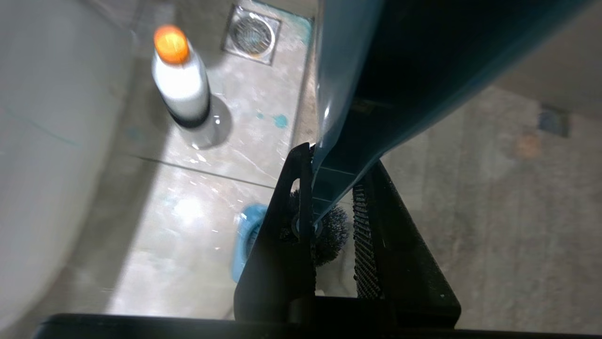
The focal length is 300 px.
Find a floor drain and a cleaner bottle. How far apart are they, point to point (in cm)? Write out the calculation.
Floor drain: pixel (251, 35), depth ≈ 59.8 cm
Cleaner bottle: pixel (181, 84), depth ≈ 32.5 cm
Gap across the image ≈ 17.7 cm
Depth gap = 59.8 - 32.5 = 27.3 cm
Straight-line distance = √(gap across the image² + depth gap²) = √(17.7² + 27.3²) = 32.5 cm
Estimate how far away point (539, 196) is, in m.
0.681
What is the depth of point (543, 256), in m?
0.658
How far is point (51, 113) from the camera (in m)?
0.372
